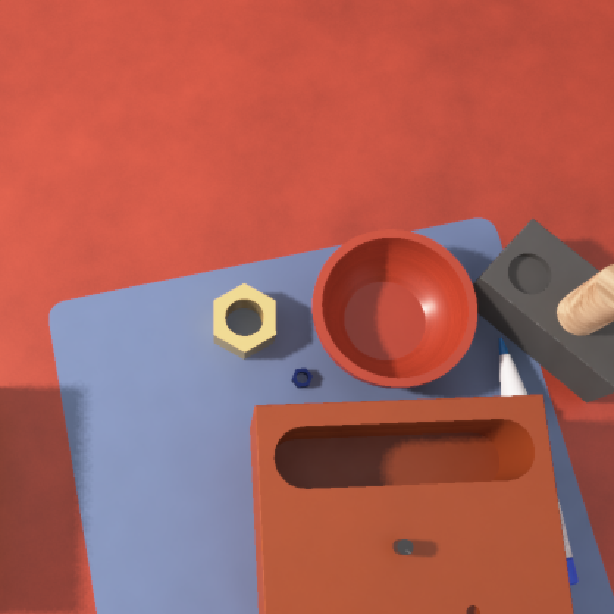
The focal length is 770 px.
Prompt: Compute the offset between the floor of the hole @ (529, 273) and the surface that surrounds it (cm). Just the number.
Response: 0.4

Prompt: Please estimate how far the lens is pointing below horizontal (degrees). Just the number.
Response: 72

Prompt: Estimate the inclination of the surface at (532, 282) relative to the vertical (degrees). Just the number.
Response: 90

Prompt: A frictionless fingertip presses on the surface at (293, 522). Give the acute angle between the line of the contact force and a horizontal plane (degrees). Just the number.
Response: 90

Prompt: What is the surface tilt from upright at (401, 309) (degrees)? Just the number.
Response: 90

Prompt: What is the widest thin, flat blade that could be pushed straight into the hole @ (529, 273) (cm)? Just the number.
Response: 2.2

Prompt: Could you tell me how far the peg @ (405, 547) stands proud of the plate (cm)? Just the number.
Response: 0.9

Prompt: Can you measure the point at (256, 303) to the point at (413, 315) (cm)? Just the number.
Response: 8.5

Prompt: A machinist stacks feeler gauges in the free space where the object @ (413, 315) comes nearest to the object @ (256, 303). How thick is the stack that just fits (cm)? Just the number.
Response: 1.9

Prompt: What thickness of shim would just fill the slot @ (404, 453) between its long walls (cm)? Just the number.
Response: 2.7

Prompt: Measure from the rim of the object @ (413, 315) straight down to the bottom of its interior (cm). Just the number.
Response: 2.6

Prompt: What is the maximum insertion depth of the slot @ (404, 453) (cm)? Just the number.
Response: 4.3

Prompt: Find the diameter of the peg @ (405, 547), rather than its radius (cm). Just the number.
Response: 0.6

